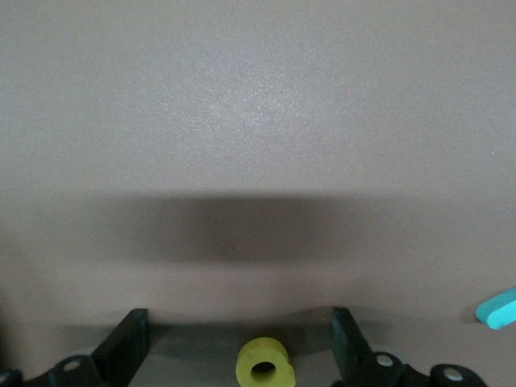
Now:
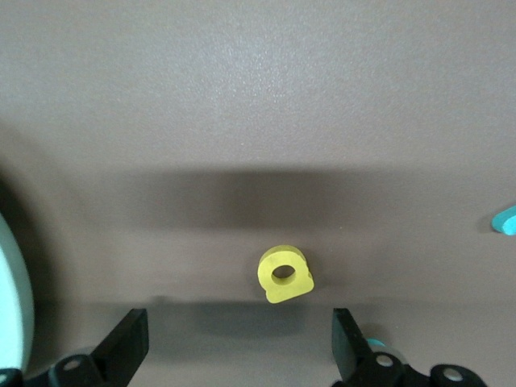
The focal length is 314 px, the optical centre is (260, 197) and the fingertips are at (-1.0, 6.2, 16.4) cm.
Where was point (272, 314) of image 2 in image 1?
out of view
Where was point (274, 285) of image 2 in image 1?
[253, 384]
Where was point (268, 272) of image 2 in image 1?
[246, 370]
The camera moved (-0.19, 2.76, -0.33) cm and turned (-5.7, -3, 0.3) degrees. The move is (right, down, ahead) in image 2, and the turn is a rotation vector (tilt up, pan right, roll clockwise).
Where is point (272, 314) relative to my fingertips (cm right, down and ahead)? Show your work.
Match in image 1: out of view, so can't triangulate
Depth by eye: about 16.3 cm
Right of the camera = (x - centre x) * depth / focal length = (272 - 260) * 16.3 / 314 = 0.6 cm
Down from the camera = (y - centre y) * depth / focal length = (314 - 197) * 16.3 / 314 = 6.1 cm
From the fingertips = (right, down, depth) - fingertips = (0.6, 6.1, 16.3) - (-1.0, 6.2, 16.4) = (1.6, -0.1, -0.1) cm
Between the fingers? yes
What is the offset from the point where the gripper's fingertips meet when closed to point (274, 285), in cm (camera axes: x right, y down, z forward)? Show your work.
Match in image 1: (253, 384)
Lens distortion: small
Without the rotation = (253, 384) rotated by (5.7, 3, -0.3) degrees = (270, 344)
Shift in y = 344 - 285 = 59 px
Pixels from centre = 344 - 197 = 147 px
Depth = (focal length * move down - pixels from centre * move ahead) / shift = (314 * 2.76 - 147 * (-0.33)) / 59 = (866.64 - (-48.51)) / 59 = 915.15 / 59 = 15.5 cm
Right of the camera = (x - centre x) * depth / focal length = (274 - 260) * 15.5 / 314 = 0.7 cm
Down from the camera = (y - centre y) * depth / focal length = (285 - 197) * 15.5 / 314 = 4.3 cm
From the fingertips = (right, down, depth) - fingertips = (0.7, 4.3, 15.5) - (-1.0, 6.2, 16.4) = (1.7, -1.9, -0.9) cm
Between the fingers? no
